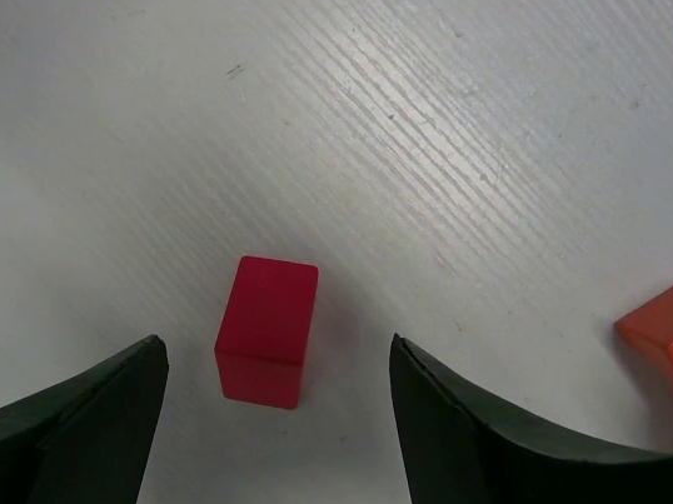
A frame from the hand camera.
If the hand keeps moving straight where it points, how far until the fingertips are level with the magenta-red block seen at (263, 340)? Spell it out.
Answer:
one centimetre
